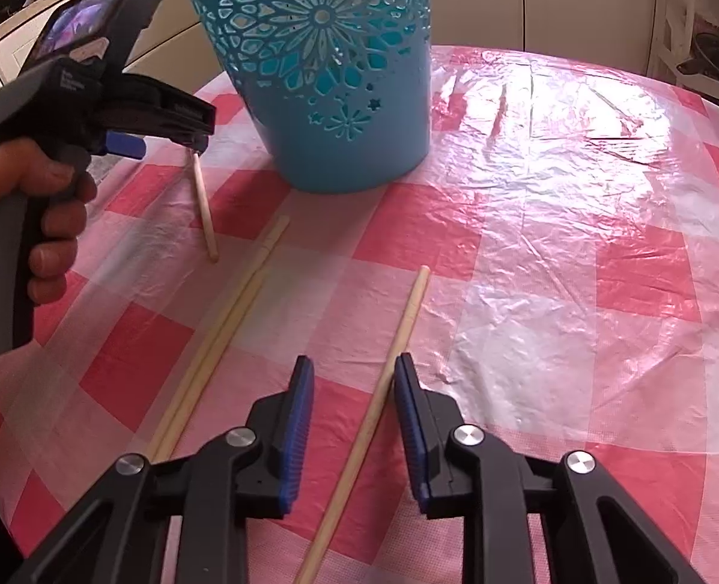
**Need depth of the spot at 429,12 from the camera.
1) 13.8 cm
2) 19.8 cm
3) 40.4 cm
4) 28.3 cm**
1) 13.8 cm

**depth of the spot at 38,277
1) 8.6 cm
2) 4.0 cm
3) 5.9 cm
4) 12.6 cm**
4) 12.6 cm

**Between the spot at 375,243 and the spot at 331,236, how far is it?
1) 4.7 cm
2) 2.3 cm
3) 1.2 cm
4) 9.4 cm**
2) 2.3 cm

**How distant is the spot at 429,12 from the spot at 441,327?
1) 14.8 cm
2) 29.9 cm**
1) 14.8 cm

**Taking the spot at 287,498 as the reference, how far behind it is the spot at 119,29 in depth?
1) 1.1 cm
2) 10.3 cm
3) 4.8 cm
4) 2.3 cm**
3) 4.8 cm

